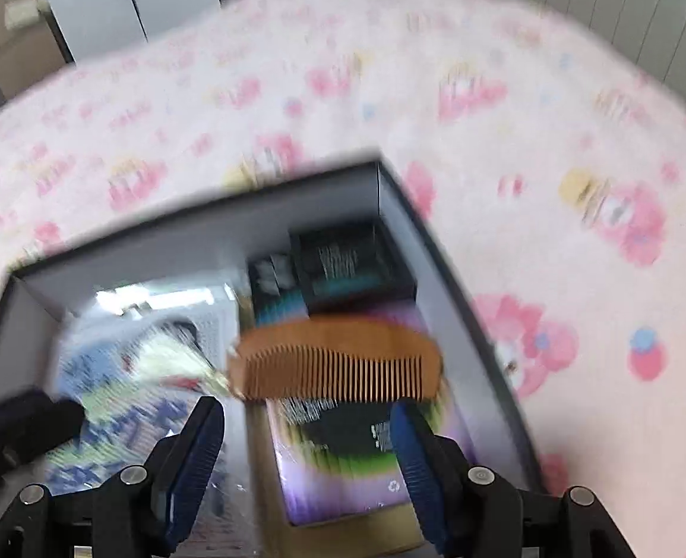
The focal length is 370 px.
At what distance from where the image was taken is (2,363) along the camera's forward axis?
6.58 inches

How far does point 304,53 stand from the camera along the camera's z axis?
50.3 cm

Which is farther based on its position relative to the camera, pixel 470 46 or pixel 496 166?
pixel 470 46

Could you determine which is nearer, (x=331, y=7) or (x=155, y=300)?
(x=155, y=300)

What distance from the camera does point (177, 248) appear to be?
0.236 m

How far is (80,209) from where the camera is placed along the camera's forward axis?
0.361 meters

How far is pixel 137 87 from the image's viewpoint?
576 millimetres

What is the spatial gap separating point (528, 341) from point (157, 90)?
67.7cm

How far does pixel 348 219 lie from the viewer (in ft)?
0.837

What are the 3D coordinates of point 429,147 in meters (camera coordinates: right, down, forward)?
(0.085, -0.127, 0.332)

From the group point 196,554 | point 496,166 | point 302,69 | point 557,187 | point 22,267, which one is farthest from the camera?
point 302,69

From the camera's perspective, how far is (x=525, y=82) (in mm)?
337

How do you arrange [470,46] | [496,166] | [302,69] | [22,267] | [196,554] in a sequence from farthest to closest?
[302,69] → [470,46] → [496,166] → [22,267] → [196,554]

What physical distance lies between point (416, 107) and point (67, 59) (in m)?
1.909

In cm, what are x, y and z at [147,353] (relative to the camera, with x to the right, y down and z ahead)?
(-13.0, 4.8, 21.6)

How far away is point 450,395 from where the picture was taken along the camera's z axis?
19.3cm

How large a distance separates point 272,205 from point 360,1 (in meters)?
0.616

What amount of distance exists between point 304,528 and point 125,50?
3.926 feet

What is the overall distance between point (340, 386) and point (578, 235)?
0.198 meters

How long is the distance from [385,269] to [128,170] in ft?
1.195

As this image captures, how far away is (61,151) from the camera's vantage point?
46.4cm

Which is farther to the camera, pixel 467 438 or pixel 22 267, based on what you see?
pixel 22 267

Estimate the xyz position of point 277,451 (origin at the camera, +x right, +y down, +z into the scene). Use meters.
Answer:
(-0.034, 0.091, 0.177)
